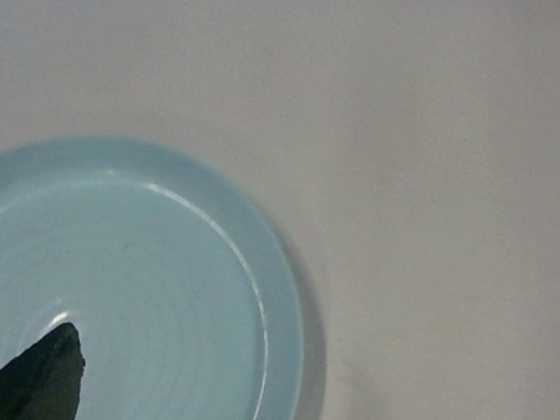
Input: Which is the closer of the two, the spot at (212,252) or the spot at (8,65)?
A) the spot at (8,65)
B) the spot at (212,252)
Output: B
Input: the depth at the spot at (179,289)?
A) 8.7 cm
B) 5.2 cm
C) 25.0 cm
D) 14.8 cm
Output: C
Input: Kindly provide the distance between the spot at (49,243) and the spot at (179,289).
A) 6.2 cm
B) 3.8 cm
Output: A
Input: Along the viewing direction, how far away is the spot at (136,305)?
A) 24.6 cm
B) 43.9 cm
Output: A
Input: Give me the depth of the spot at (528,108).
A) 7.2 cm
B) 14.7 cm
C) 30.2 cm
D) 61.9 cm
Output: C
